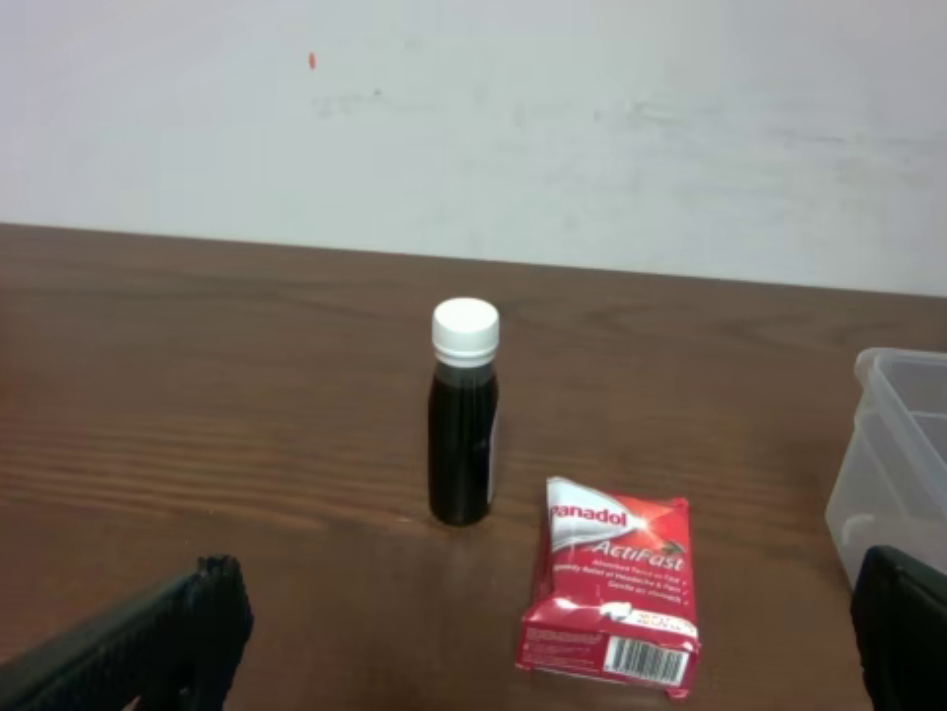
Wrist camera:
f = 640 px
Question: How about the bottle, does it exceed 54 mm across?
Answer: no

